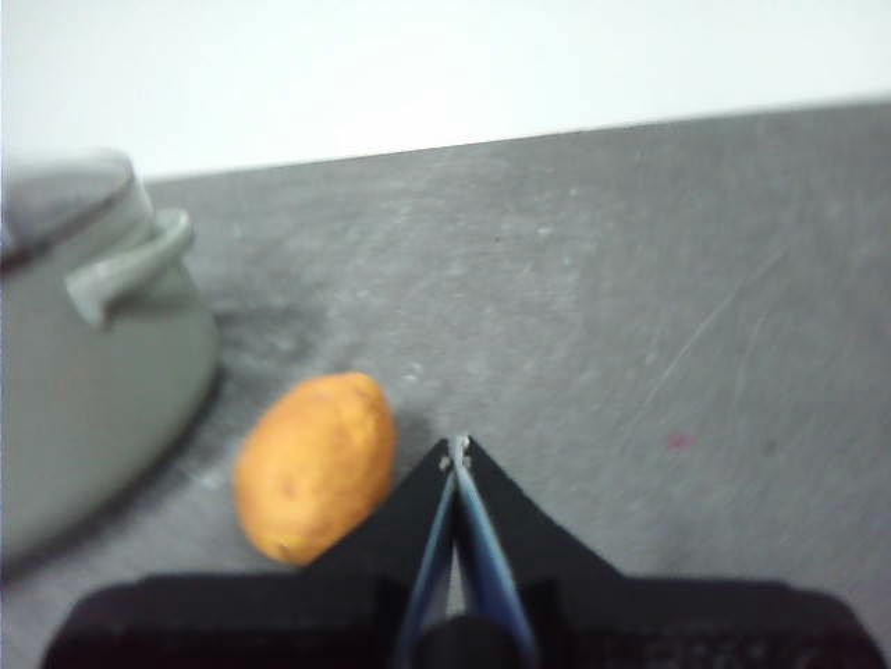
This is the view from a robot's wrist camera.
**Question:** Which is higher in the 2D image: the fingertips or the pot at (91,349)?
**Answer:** The pot at (91,349) is higher in the 2D image.

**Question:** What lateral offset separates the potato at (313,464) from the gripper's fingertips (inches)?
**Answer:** Something like 2 inches left.

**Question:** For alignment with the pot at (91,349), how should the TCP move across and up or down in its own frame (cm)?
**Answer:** Move the gripper 17 centimetres left and 4 centimetres down.

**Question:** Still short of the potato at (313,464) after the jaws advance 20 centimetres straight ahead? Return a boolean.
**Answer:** false

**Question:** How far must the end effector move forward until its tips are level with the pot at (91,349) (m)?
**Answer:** 0.15 metres more.

